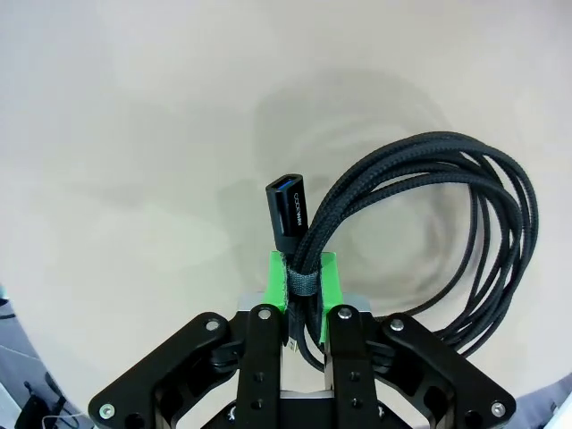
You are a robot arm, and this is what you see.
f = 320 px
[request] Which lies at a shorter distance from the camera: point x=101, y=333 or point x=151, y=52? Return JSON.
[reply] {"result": "point x=151, y=52"}
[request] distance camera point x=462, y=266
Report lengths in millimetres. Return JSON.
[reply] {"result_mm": 184}
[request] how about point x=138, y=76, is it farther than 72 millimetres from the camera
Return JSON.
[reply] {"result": true}
